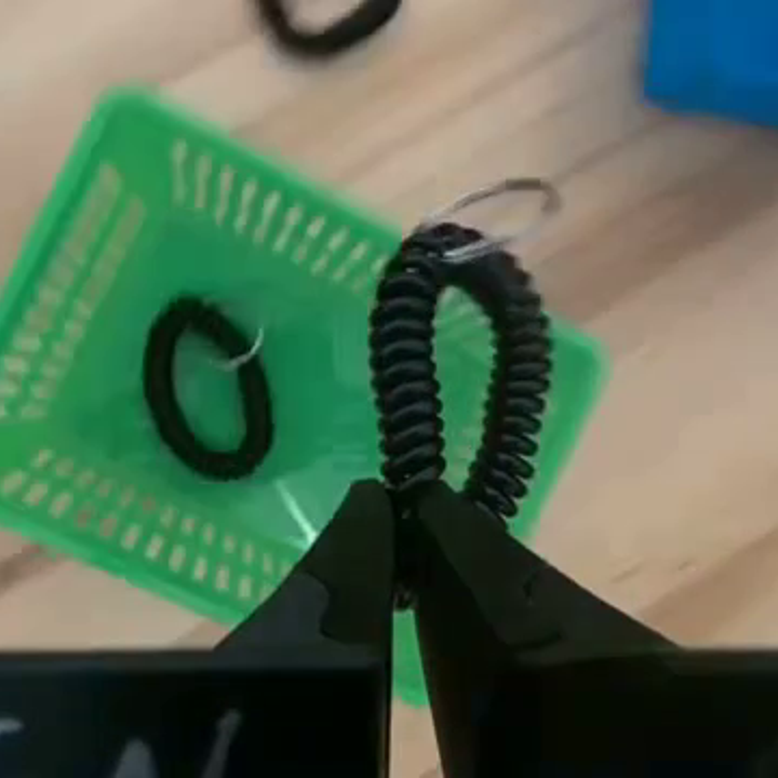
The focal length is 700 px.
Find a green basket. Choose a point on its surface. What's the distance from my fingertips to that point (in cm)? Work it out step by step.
Where the fingertips would meet: pixel (403, 517), depth ≈ 11.0 cm
Green basket: pixel (176, 217), depth ≈ 21.7 cm
Ahead = object depth - fingertip depth = 21.7 - 11.0 = 10.7 cm
Right of the fingertips ≈ -6.0 cm
Down from the fingertips ≈ -7.4 cm
Straight-line distance = √(ahead² + right² + down²) = √(10.7² + (-6.0)² + (-7.4)²) = 14.3 cm
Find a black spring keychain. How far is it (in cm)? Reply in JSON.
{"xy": [450, 258], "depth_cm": 11.0}
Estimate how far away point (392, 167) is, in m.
0.24
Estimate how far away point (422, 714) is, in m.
0.25
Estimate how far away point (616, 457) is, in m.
0.26
